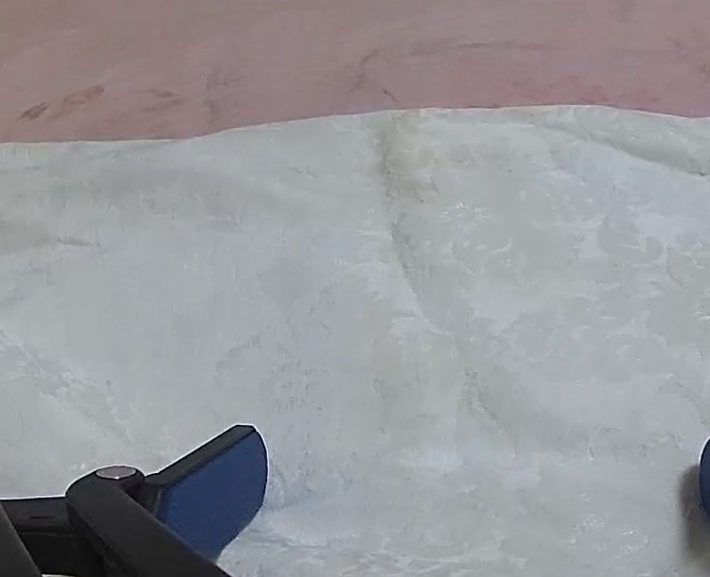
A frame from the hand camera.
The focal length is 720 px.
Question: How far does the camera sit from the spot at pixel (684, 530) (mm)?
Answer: 129 mm

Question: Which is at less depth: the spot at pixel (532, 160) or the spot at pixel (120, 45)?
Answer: The spot at pixel (532, 160)

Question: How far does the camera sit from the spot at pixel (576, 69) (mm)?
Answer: 303 mm

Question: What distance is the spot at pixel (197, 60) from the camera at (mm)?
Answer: 366 mm

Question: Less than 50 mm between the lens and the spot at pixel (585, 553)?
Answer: No

